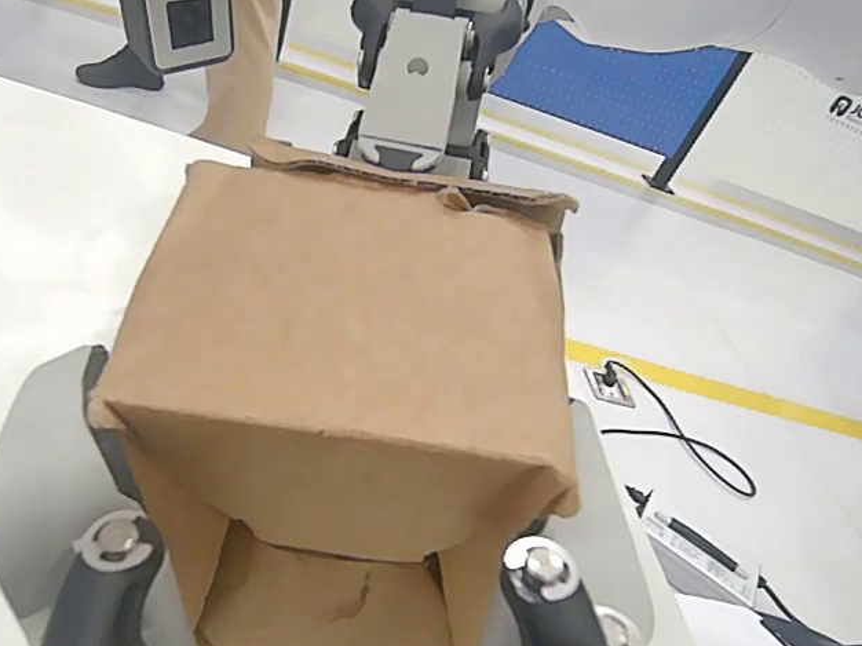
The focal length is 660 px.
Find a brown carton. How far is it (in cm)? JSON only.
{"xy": [331, 387], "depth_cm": 10.5}
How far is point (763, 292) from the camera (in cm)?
259.0
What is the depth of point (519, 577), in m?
0.088
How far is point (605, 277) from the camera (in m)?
2.279
